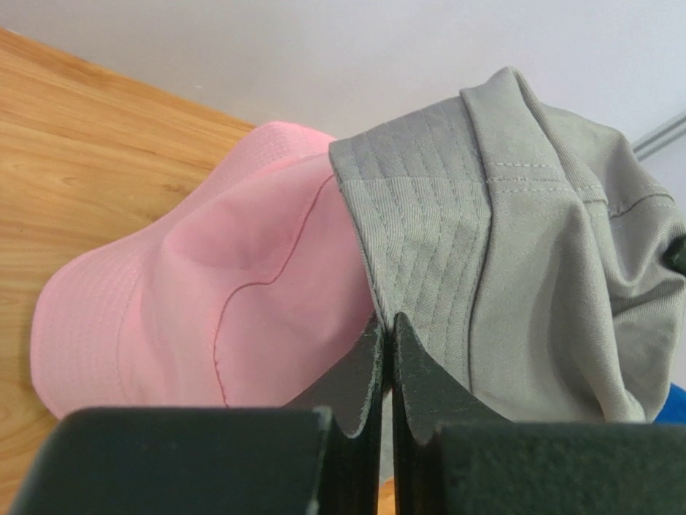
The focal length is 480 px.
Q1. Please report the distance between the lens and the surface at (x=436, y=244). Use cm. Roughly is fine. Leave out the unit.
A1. 14

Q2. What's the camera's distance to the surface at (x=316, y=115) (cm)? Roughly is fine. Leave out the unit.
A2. 61

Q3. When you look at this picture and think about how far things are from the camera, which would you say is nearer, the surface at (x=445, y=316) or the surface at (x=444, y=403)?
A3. surface at (x=444, y=403)

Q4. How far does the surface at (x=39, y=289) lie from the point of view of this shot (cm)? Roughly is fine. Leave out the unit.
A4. 35

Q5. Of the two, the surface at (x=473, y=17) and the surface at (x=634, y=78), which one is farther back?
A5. surface at (x=634, y=78)

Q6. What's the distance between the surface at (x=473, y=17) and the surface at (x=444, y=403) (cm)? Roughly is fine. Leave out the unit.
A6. 56

